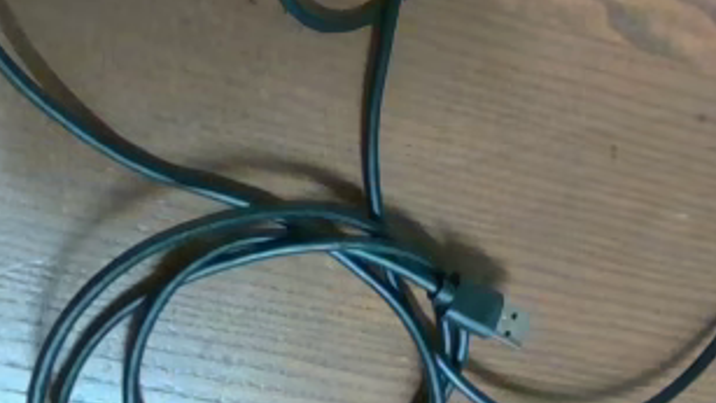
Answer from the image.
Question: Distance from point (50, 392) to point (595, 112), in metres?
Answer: 0.196

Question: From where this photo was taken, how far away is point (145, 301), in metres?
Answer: 0.216

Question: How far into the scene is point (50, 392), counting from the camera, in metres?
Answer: 0.210

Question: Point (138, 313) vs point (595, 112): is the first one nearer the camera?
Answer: yes

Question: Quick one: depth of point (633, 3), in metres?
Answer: 0.265

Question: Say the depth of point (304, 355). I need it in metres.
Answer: 0.237

